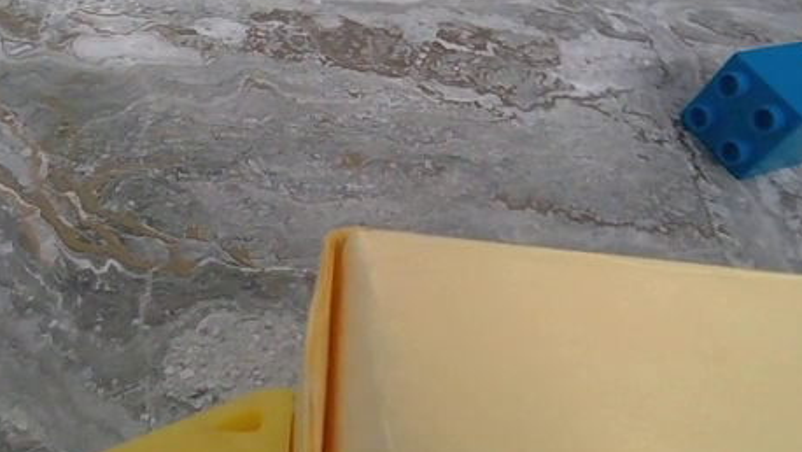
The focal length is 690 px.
What is the projected distance from the fingertips to the small blue block along the approach direction? I need it in cm.
~14 cm
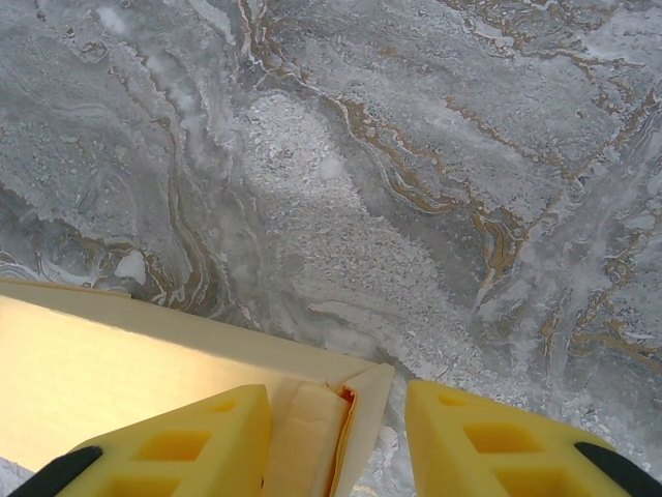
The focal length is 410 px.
What is the projected distance from the fingertips to the paper box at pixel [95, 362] along the approach direction? I need it in cm.
~2 cm
